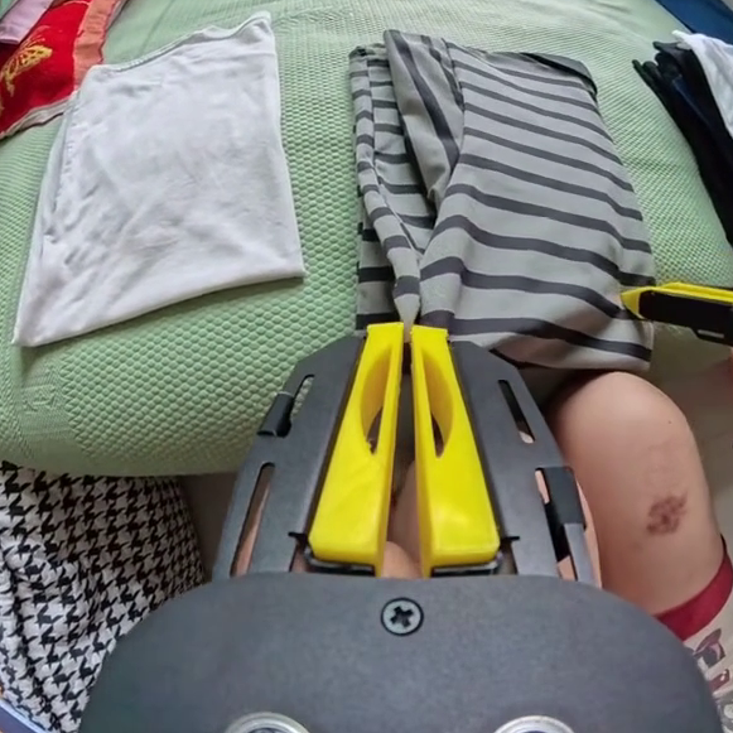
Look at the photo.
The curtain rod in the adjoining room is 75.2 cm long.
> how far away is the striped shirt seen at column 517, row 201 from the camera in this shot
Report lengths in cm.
28.7 cm
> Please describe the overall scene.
A black gripper with yellow jaws is positioned in front of a green textured surface on which folded fabric items are laid out, including a white one and a grey one with dark stripes. A person's bare knee is visible on the right, near part of another yellow and black device. Houndstooth-patterned fabric appears at the lower left, and a red cloth lies at the upper left.
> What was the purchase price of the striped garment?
The photo does not show what the striped garment cost.
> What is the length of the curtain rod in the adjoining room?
It is 75.2 cm.
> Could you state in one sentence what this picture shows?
The picture shows a black and yellow gripper facing folded fabric items on a green textured surface, with a person's knee beside it.
